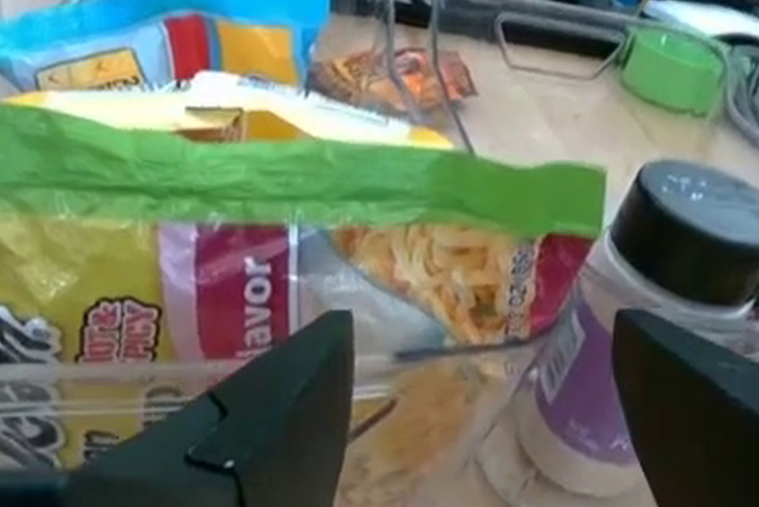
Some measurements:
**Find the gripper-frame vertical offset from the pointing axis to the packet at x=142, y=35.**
3.4 centimeters up

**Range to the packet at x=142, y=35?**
24.0 centimeters

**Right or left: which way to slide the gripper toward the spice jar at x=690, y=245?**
right

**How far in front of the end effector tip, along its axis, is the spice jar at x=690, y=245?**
6.7 centimeters

